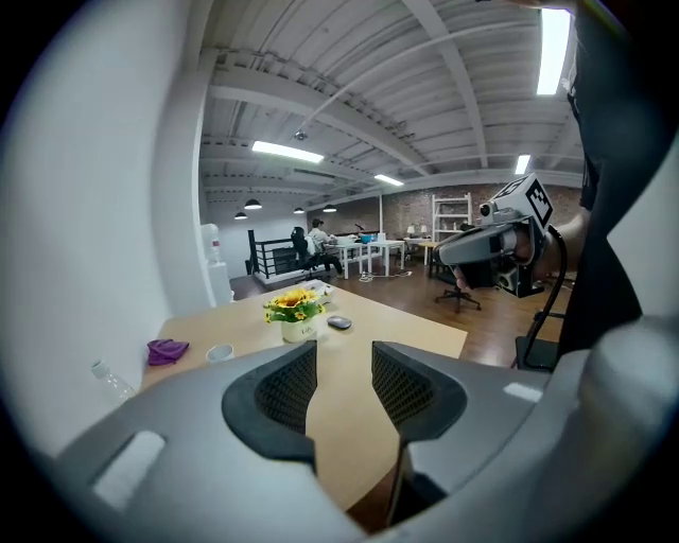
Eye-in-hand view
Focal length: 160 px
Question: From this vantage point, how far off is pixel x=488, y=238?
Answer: Pixel x=488, y=238 sits 15.1 centimeters from the camera.

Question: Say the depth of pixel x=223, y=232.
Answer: In this image, the depth of pixel x=223, y=232 is roughly 501.4 centimeters.

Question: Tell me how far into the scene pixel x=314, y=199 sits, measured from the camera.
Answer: The distance between the lens and pixel x=314, y=199 is 600.6 centimeters.

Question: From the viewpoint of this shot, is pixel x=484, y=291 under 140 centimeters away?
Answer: No.

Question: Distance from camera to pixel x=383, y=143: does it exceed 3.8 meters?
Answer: No.

